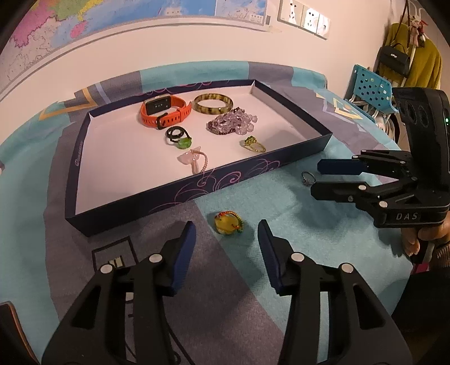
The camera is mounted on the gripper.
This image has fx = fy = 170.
### Planning a pinch grasp: is the yellow pendant at pixel <227, 223> narrower than the 3.9 cm finger gap?
Yes

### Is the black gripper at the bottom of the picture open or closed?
Open

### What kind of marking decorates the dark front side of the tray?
Thin swirly lines

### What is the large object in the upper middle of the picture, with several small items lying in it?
It is a shallow rectangular tray with a dark rim and a pale inside.

### Tell me how far into the scene the dark blue tray at pixel <241, 171> sits, measured from the camera. [centimetres]
14.9 cm

